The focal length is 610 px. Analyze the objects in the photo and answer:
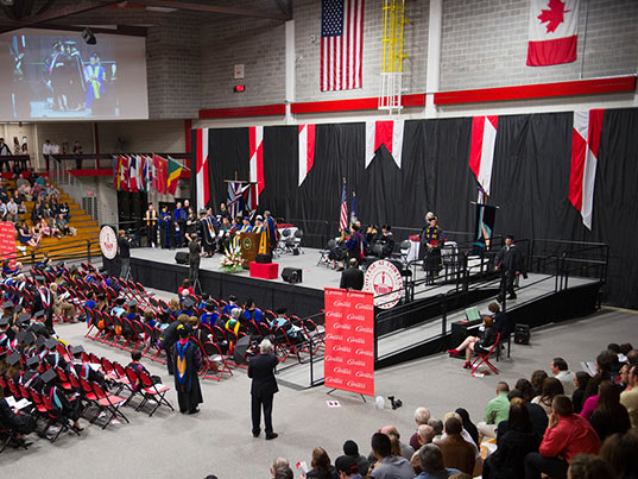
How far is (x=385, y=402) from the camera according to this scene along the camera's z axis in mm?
9167

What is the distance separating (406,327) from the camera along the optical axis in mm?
12632

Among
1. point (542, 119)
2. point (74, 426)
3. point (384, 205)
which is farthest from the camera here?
point (384, 205)

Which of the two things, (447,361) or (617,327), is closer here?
(447,361)

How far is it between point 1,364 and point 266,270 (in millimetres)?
7621

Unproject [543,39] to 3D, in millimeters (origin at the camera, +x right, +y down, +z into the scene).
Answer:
(5577, -4999, 15971)

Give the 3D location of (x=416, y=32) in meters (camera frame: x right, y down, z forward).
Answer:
(2.86, -6.14, 18.55)

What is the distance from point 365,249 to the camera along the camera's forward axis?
53.5 ft

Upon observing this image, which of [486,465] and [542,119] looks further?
[542,119]

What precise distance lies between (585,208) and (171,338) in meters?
11.0

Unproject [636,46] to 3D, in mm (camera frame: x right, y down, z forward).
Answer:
(7139, -4363, 14668)

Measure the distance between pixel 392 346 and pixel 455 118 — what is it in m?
8.58

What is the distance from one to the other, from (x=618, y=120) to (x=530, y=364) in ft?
23.3

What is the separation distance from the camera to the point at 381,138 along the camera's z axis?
1935 cm

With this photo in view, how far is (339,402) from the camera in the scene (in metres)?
9.26

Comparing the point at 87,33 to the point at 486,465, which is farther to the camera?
the point at 87,33

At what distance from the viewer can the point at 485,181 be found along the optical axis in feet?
56.7

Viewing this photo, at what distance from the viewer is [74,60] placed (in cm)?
2358

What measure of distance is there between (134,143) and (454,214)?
16311 mm

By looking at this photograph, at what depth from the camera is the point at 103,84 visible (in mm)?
24119

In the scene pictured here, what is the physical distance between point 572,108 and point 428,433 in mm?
12545

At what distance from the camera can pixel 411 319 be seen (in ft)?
41.7

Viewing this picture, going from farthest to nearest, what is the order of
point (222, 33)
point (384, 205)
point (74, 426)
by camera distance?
point (222, 33) > point (384, 205) > point (74, 426)
